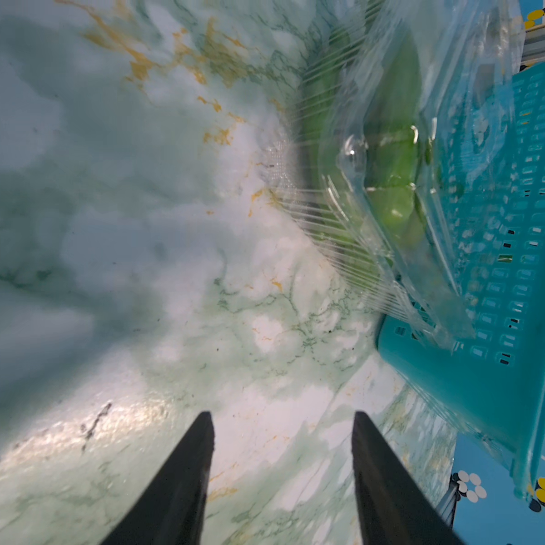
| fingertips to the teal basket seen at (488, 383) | 144 millimeters |
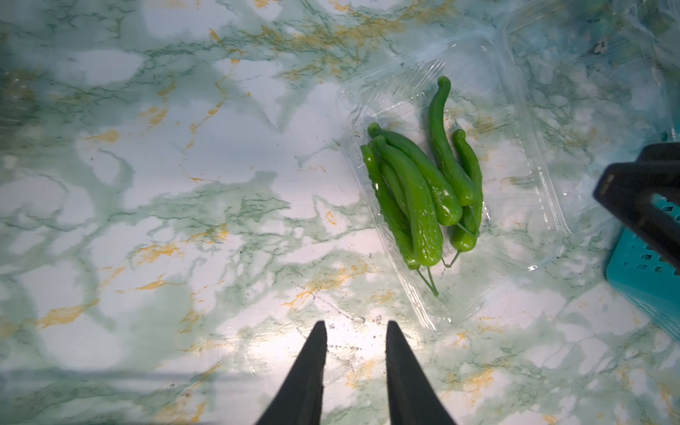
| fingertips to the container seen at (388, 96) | 180 millimeters |
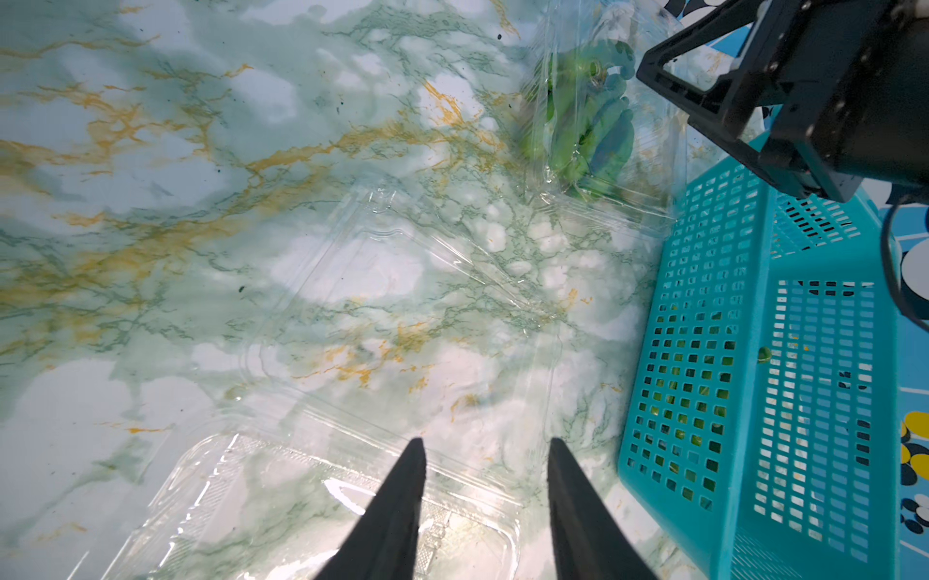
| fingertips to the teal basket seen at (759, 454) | 428 millimeters |
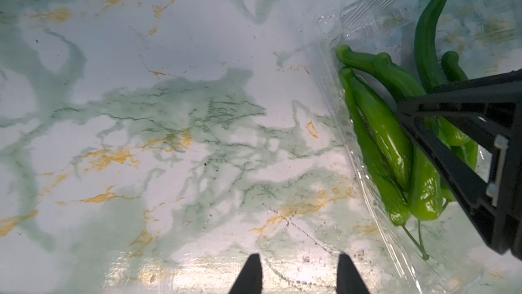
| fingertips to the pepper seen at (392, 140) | 115 millimeters |
